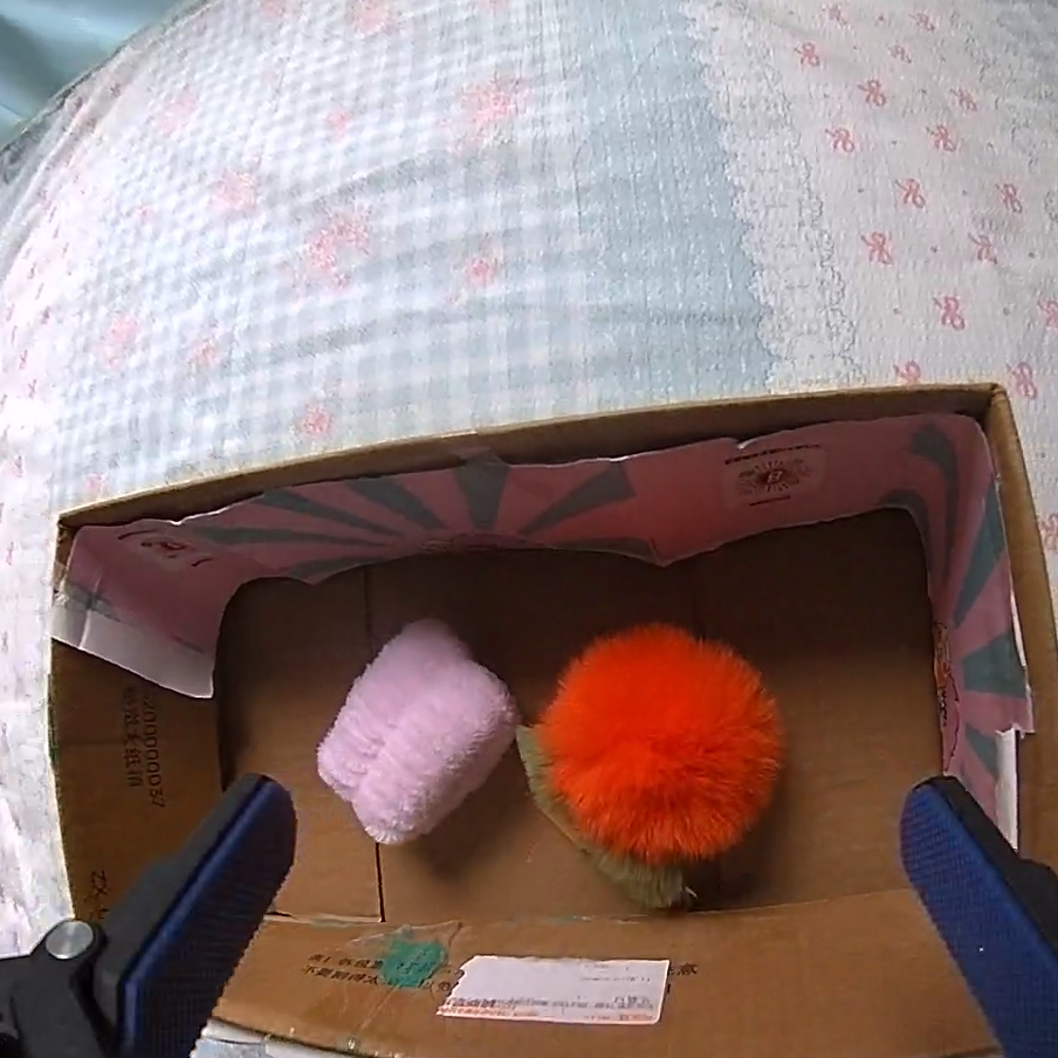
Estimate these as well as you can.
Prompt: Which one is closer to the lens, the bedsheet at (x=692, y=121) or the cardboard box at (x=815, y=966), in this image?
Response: the cardboard box

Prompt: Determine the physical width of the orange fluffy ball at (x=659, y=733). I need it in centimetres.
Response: 7 centimetres

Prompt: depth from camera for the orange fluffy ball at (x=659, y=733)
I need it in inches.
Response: 8 inches

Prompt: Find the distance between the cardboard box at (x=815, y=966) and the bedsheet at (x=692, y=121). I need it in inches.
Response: 14 inches

